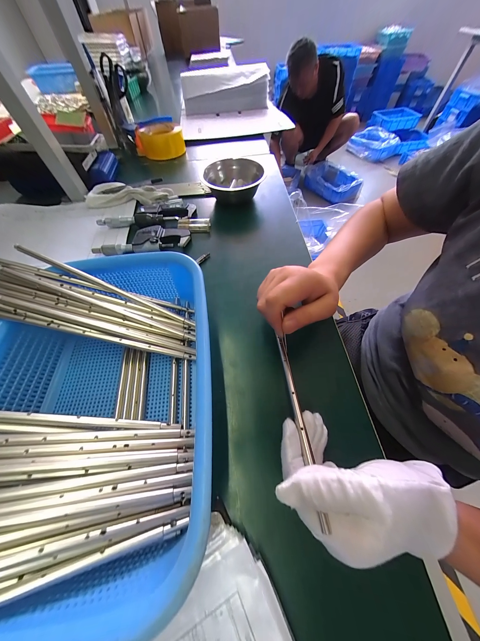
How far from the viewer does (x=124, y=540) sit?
5.74 inches

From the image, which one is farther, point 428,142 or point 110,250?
point 428,142

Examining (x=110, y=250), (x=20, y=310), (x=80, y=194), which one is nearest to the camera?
(x=20, y=310)

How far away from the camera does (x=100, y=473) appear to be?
160mm

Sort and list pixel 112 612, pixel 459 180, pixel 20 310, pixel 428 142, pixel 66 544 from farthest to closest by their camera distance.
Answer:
pixel 428 142
pixel 20 310
pixel 459 180
pixel 66 544
pixel 112 612

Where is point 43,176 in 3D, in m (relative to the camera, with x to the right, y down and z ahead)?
(-0.396, -0.291, 0.409)

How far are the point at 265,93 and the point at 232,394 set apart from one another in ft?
3.208

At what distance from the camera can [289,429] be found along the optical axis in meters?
0.160

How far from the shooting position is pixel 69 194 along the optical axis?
16.19 inches

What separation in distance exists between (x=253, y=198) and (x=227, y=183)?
7.2 cm

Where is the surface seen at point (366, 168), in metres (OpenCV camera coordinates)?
(1.037, -1.242, 1.658)

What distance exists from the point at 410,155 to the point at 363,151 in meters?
0.383

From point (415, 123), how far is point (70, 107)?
8.171 feet

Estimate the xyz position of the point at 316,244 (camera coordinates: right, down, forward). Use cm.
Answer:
(38.0, -37.7, 101.0)

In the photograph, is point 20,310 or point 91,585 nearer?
point 91,585

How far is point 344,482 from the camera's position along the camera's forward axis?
0.128 metres

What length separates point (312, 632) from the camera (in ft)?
0.459

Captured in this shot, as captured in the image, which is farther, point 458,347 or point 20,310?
point 20,310

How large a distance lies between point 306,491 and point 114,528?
5.49 inches

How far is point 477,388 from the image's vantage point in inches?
6.72

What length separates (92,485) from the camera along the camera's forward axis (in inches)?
6.08

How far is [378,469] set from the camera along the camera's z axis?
136 mm

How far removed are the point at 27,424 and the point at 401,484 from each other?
0.916 feet
